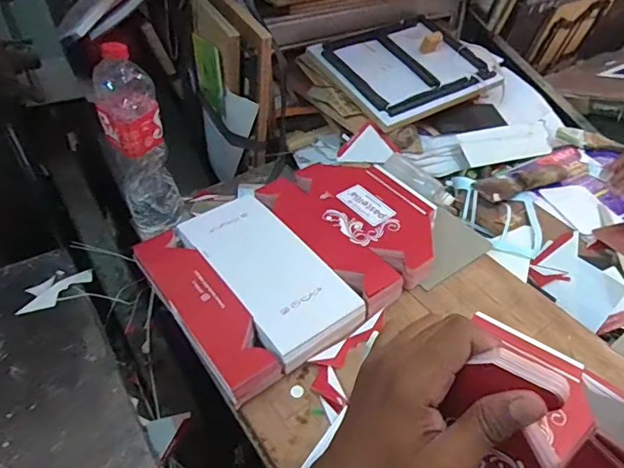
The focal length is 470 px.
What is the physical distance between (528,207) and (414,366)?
633mm

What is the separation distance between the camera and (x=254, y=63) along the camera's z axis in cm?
80.5

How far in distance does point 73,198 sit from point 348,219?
44.6cm

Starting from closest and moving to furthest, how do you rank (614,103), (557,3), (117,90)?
(117,90), (614,103), (557,3)

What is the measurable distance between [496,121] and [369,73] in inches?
11.55

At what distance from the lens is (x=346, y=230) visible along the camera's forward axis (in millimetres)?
672

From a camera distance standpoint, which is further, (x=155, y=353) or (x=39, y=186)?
(x=39, y=186)

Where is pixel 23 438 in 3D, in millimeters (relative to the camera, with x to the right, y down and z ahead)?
(-282, 201, 482)

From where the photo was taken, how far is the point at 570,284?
2.147ft

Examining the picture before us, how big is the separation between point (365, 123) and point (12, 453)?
0.69m

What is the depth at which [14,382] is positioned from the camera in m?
0.55

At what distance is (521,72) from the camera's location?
45.80 inches

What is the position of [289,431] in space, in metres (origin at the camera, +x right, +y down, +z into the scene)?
(-0.024, 0.215, 0.516)

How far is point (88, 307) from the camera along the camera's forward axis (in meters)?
0.68

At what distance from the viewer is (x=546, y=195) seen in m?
0.82

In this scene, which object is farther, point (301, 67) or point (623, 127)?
point (623, 127)

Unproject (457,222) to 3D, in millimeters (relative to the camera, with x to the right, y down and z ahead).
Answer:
(234, -18, 745)

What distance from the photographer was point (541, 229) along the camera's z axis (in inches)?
29.29

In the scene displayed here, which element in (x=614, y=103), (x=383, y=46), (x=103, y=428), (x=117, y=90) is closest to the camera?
(x=103, y=428)

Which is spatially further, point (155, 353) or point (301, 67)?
point (301, 67)

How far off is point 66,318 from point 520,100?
0.99m

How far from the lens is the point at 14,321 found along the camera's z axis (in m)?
0.67

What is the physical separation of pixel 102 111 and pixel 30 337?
0.31m
